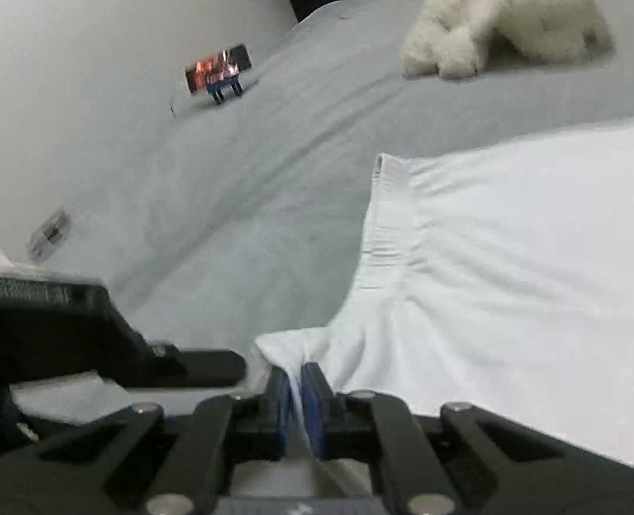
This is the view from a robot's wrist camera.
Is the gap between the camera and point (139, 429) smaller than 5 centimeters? No.
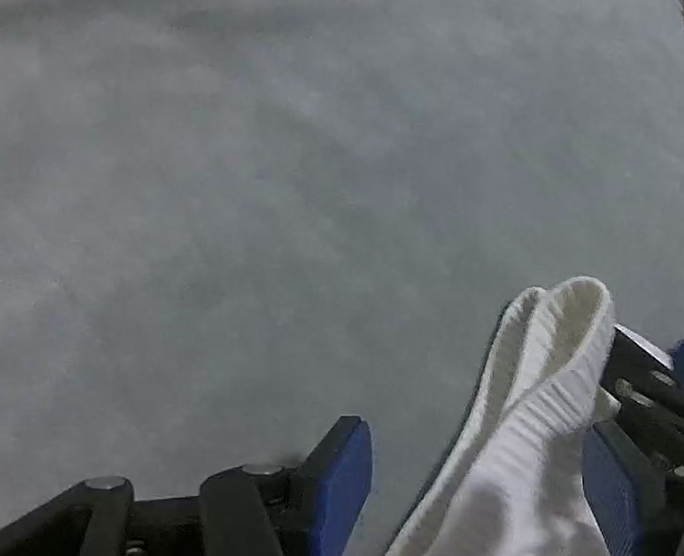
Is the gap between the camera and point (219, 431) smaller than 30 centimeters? Yes.
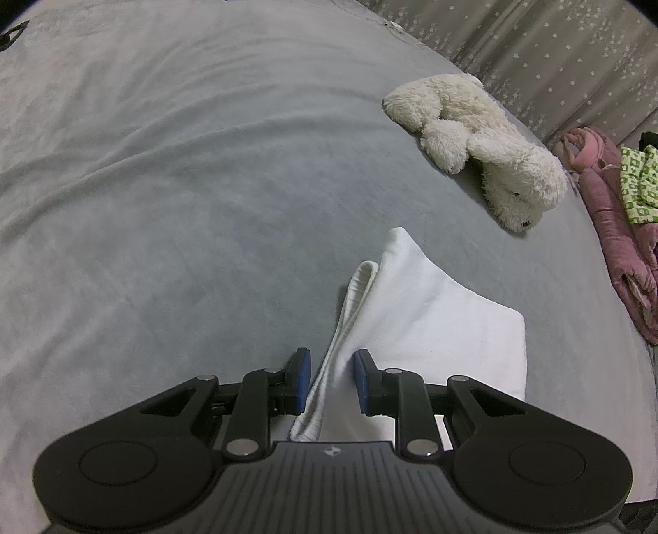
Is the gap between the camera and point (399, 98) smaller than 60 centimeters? Yes.
